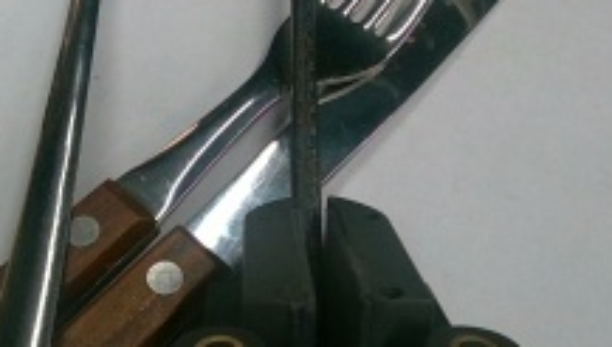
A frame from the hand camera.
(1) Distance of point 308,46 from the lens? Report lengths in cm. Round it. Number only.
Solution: 13
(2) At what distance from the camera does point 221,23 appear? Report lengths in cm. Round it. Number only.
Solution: 14
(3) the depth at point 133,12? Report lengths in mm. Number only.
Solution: 136
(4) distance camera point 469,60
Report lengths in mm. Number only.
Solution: 144
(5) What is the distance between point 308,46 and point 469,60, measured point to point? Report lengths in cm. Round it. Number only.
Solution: 4
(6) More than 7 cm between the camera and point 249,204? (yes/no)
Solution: yes
